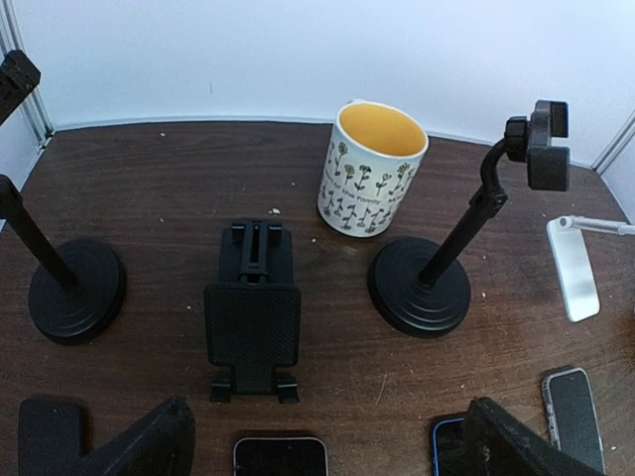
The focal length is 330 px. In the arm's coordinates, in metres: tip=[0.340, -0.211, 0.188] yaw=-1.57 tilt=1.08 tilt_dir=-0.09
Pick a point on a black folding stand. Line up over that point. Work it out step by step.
Black folding stand: pixel (253, 312)
Where the gripper would land: (291, 447)
Offset right in the picture ~ -0.035 m
Offset up in the picture ~ 0.087 m
Picture right, in the arm's axes = (cos(yaw), sin(yaw)) = (cos(-1.57), sin(-1.57)) = (0.001, -1.000)
Picture up, in the arm's axes = (-sin(yaw), cos(yaw)) = (1.000, 0.001)
Move = offset right * picture right + offset up * picture up = -0.035 * (0.001, -1.000) + 0.087 * (1.000, 0.001) = (0.087, 0.035) m
Target = tip + move = (0.340, -0.211) + (0.087, 0.035) = (0.427, -0.176) m
Distance to move = sqrt(0.087**2 + 0.035**2) = 0.094 m
Lined up already (within 0.02 m)? 0.094 >= 0.02, so no
